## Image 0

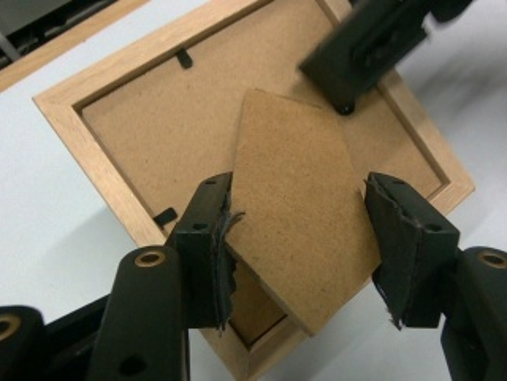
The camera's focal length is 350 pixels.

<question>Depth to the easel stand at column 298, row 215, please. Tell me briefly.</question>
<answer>Estimated at 0.089 metres.</answer>
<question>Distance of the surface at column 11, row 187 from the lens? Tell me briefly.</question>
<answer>Depth: 0.240 metres.</answer>
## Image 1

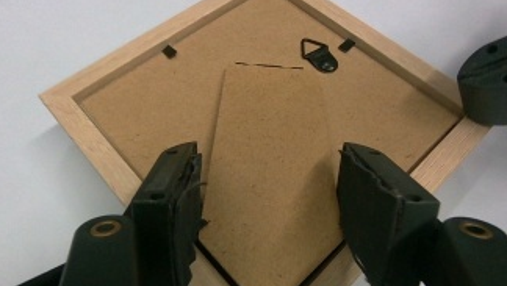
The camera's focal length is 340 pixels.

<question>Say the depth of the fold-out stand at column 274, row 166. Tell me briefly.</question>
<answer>Maybe 0.098 metres.</answer>
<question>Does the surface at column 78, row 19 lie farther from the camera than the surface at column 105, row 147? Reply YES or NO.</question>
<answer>YES</answer>
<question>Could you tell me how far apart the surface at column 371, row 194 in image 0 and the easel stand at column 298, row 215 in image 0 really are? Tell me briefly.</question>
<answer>Approximately 0.021 metres.</answer>
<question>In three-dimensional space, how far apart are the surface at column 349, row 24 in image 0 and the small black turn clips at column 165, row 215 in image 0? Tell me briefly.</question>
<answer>That's roughly 0.084 metres.</answer>
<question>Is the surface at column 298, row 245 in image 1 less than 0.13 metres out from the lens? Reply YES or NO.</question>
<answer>YES</answer>
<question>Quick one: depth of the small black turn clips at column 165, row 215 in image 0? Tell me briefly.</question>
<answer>The depth is 0.107 metres.</answer>
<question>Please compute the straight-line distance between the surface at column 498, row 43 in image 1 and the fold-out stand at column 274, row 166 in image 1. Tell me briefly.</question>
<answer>roughly 0.081 metres</answer>
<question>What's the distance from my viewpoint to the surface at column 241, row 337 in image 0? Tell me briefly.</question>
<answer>Maybe 0.105 metres.</answer>
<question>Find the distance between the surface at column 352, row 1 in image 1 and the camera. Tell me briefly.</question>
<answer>Around 0.202 metres.</answer>
